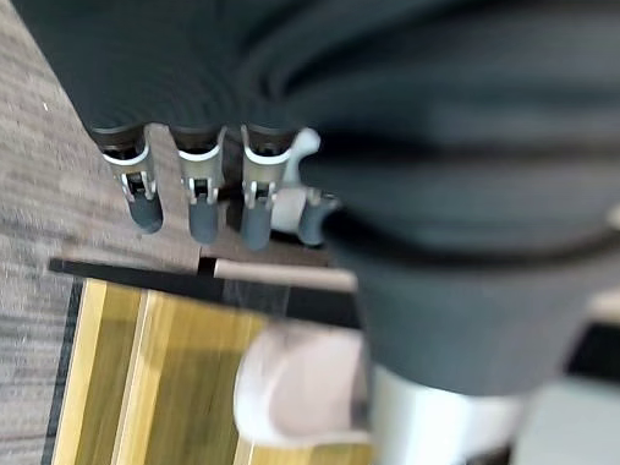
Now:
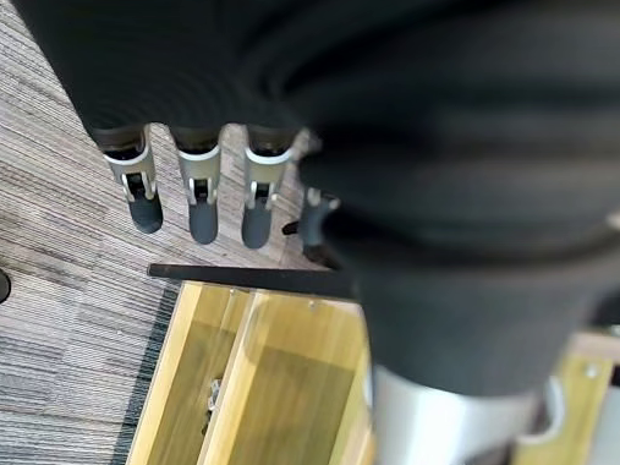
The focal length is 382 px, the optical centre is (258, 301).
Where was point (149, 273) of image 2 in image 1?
[50, 269]
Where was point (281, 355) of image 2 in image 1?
[191, 355]
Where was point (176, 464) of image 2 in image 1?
out of view
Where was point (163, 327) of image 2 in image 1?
[77, 327]
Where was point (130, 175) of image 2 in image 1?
on the gripper
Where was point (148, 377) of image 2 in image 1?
[69, 383]
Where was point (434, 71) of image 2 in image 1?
on the gripper
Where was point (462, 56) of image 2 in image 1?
on the gripper
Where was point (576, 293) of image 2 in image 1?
on the gripper
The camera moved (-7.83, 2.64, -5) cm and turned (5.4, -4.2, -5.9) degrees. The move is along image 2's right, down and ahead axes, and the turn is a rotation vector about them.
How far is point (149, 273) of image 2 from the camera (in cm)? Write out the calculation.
In image 1: (50, 269)
Lens distortion: small
Without the rotation = (50, 269) rotated by (-5.4, 4.2, 5.9) degrees = (88, 287)
Disparity in x = 88 - 149 = -61 px
Pixels from centre = 88 - 258 = -170 px
Depth = (focal length * move right - pixels from centre * move ahead) / disparity = (382 * (-7.83) - (-170) * (-5)) / (-61) = (-2991.06 - 850) / (-61) = -3841.06 / (-61) = 63.0 cm
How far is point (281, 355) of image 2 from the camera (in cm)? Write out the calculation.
In image 1: (191, 355)
Lens distortion: small
Without the rotation = (191, 355) rotated by (-5.4, 4.2, 5.9) degrees = (212, 386)
Disparity in x = 212 - 281 = -69 px
Pixels from centre = 212 - 258 = -46 px
Depth = (focal length * move right - pixels from centre * move ahead) / disparity = (382 * (-7.83) - (-46) * (-5)) / (-69) = (-2991.06 - 230) / (-69) = -3221.06 / (-69) = 46.7 cm
